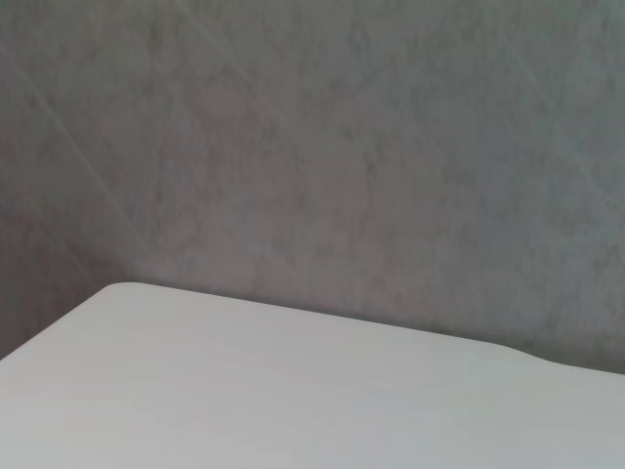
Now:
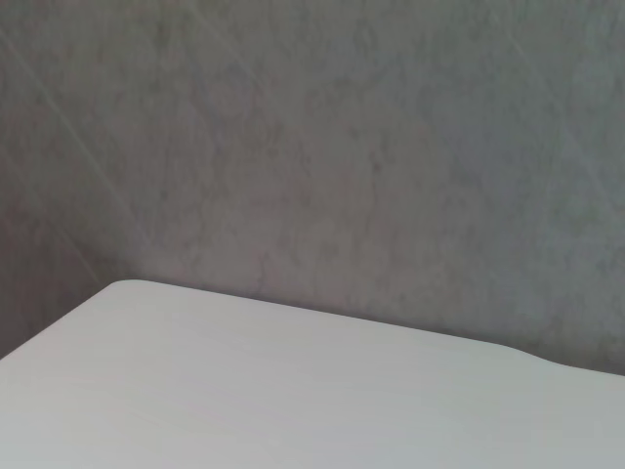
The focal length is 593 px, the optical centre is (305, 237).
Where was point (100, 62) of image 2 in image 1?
[93, 64]
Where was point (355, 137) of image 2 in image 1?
[350, 138]
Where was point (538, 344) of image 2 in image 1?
[533, 343]
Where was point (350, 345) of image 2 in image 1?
[345, 346]
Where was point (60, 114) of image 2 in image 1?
[53, 117]
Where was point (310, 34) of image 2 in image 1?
[303, 36]
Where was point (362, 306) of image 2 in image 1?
[358, 306]
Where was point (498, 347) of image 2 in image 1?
[493, 346]
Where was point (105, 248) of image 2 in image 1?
[100, 251]
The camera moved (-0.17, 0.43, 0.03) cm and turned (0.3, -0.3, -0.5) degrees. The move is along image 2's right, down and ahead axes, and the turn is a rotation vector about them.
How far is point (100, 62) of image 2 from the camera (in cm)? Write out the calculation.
Match in image 1: (93, 64)
Lens distortion: small
Corrected for the turn = (93, 64) rotated by (-0.3, 0.3, 0.5) degrees = (98, 66)
Disparity in y = 66 − 62 = 4 px, too small to triangulate
Depth ≈ 54.3 cm
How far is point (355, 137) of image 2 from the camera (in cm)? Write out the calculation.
Match in image 1: (350, 138)
Lens distortion: small
Corrected for the turn = (350, 138) rotated by (-0.3, 0.3, 0.5) degrees = (354, 142)
Disparity in y = 142 − 137 = 5 px, too small to triangulate
Depth ≈ 52.7 cm
